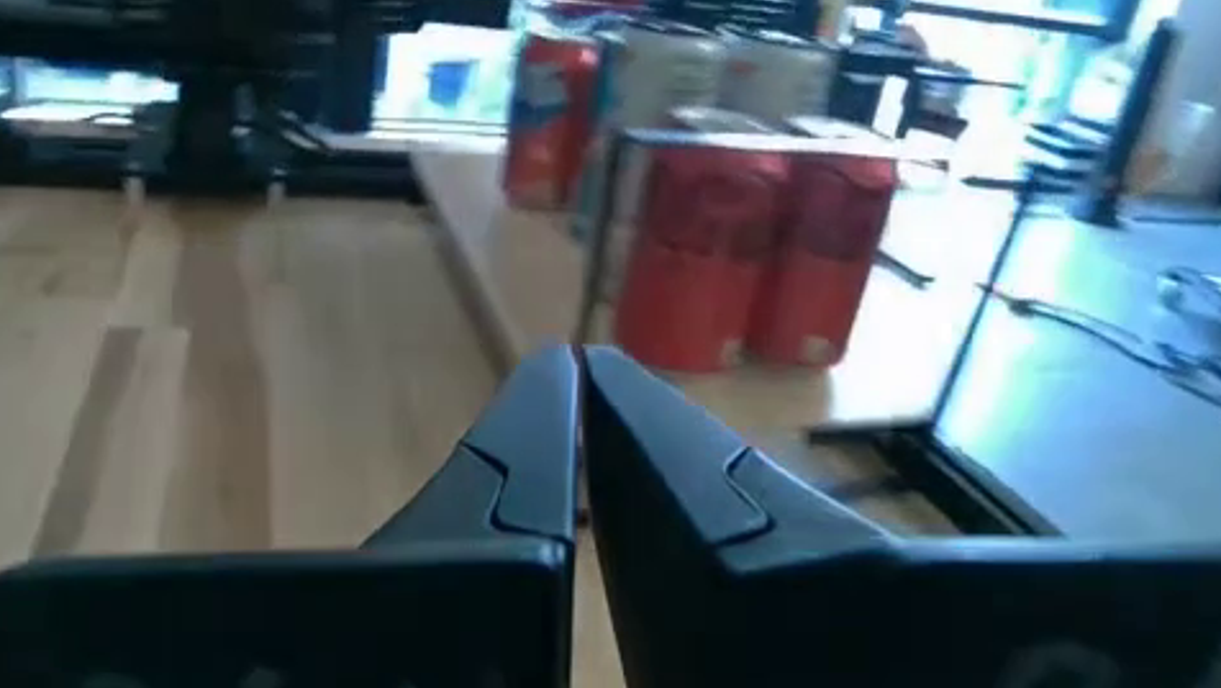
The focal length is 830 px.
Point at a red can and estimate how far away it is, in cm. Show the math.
Pixel: (811, 291)
Edge pixels: (790, 364), (849, 157)
Apparent size = √((849 - 790)² + (364 - 157)²) = 215 px
Actual size ≈ 11.0 cm
Distance = focal length · actual size / apparent size = 830 · 11.0 / 215 = 42.5 cm
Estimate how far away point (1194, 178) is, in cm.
432.6
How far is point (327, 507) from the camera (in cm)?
35.8
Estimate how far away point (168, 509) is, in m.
0.344
